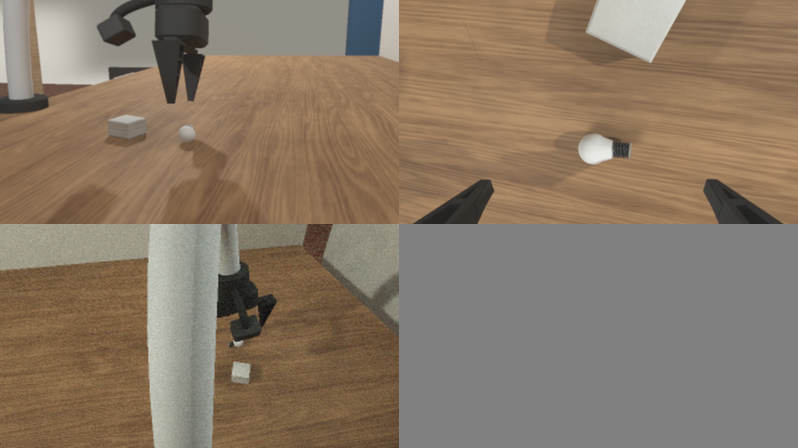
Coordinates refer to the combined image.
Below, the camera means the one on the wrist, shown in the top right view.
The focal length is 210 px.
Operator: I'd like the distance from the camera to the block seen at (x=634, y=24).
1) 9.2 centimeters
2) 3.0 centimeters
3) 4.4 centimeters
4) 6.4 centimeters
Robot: 1
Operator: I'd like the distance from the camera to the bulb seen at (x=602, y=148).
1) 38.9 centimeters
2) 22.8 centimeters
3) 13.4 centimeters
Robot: 3
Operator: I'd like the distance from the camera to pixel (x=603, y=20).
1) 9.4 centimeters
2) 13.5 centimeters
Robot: 1
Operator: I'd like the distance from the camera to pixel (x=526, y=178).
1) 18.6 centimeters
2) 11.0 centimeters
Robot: 1
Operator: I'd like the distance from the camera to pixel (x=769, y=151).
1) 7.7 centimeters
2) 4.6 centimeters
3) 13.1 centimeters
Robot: 3
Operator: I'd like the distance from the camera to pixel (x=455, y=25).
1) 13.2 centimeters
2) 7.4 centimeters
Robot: 1
